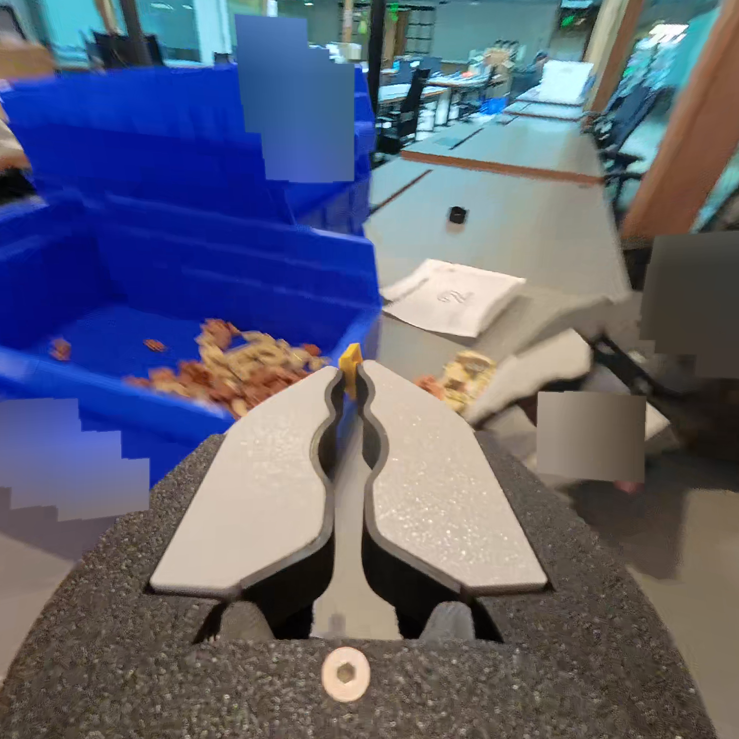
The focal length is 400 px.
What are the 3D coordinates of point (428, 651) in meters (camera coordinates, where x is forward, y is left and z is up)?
(0.050, -0.007, -0.036)

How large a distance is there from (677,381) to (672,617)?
13.5cm

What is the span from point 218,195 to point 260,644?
0.36 metres

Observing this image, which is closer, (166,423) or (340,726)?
(340,726)

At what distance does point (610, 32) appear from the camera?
4.85m

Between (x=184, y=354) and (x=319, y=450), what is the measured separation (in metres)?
0.30

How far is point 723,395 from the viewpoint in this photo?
0.23 meters

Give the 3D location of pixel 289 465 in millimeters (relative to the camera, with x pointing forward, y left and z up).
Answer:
(85, 18, -21)

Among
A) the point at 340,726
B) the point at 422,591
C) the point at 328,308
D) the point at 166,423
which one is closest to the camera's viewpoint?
the point at 340,726

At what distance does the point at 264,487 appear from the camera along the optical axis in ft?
0.26

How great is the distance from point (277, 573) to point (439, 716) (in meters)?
0.03

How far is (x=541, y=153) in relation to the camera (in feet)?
6.10

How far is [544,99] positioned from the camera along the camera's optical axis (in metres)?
5.40

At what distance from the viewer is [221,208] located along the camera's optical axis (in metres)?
0.35

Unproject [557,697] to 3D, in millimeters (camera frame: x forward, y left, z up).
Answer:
(46, -22, -39)

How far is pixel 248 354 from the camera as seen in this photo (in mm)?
342

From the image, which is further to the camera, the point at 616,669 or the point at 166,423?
the point at 166,423

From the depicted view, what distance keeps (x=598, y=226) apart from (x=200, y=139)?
109.2 centimetres

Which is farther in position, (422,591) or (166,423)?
(166,423)

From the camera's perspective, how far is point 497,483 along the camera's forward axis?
8.2cm

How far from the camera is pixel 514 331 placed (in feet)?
1.59

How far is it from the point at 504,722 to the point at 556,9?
7234 mm

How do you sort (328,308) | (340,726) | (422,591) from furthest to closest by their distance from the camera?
(328,308)
(422,591)
(340,726)
